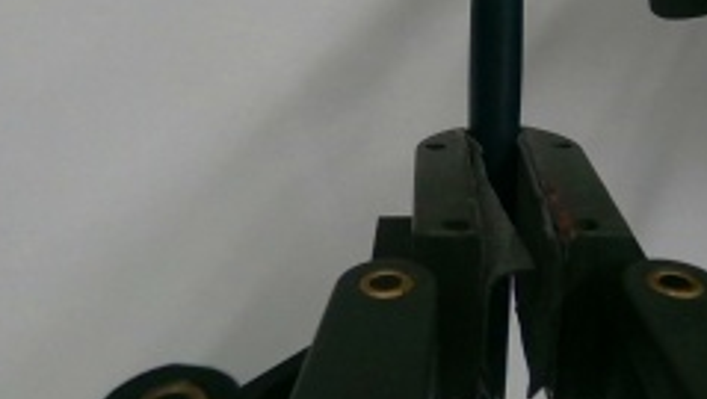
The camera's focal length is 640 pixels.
Prompt: dist the point at (601,291) to the point at (102,240)?
a: 13.2 inches
b: 6.3 inches
Response: b

Prompt: So how far away from us is the point at (193,276) in this picture?
a: 3.4 inches
b: 7.4 inches
Response: b

Prompt: So how far away from us is the point at (128,143) in this picture?
a: 3.9 inches
b: 5.6 inches
c: 11.6 inches
d: 8.0 inches
Response: d

Prompt: If you stretched a string from the point at (81,31) straight to the point at (578,78), how long would it be?
a: 3.0 inches
b: 6.7 inches
c: 10.2 inches
d: 4.5 inches
Response: b

Prompt: Need the camera-distance difference: the point at (81,31) minus the point at (102,240).
a: 0.6 inches
b: 1.2 inches
c: 0.3 inches
d: 0.2 inches
Response: b

Prompt: Checking: how far is the point at (578,78) from my camera right now?
a: 5.8 inches
b: 8.7 inches
Response: b

